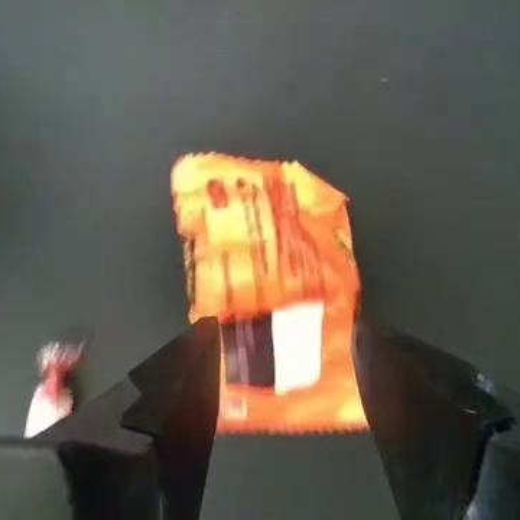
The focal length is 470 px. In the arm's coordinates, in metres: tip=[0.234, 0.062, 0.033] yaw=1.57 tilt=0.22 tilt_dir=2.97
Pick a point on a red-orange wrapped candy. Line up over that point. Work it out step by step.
Red-orange wrapped candy: at (266, 275)
Going straight down, the gripper lands at: (276, 322)
Gap right in the image ≈ -0.003 m
Gap up in the image ≈ 0.014 m
Image right, in the arm's axes = (cos(yaw), sin(yaw)) = (cos(1.57), sin(1.57)) = (0.001, 1.000)
Image up, in the arm's axes = (-sin(yaw), cos(yaw)) = (-1.000, 0.001)
Move = gap right × image right + gap up × image up = -0.003 × (0.001, 1.000) + 0.014 × (-1.000, 0.001) = (-0.014, -0.003) m
Goal = tip + move = (0.234, 0.062) + (-0.014, -0.003) = (0.220, 0.059) m
Length of the move = √((-0.014)² + (-0.003)²) = 0.014 m
Lined up before the move (within 0.02 m)? 0.014 < 0.02, so yes
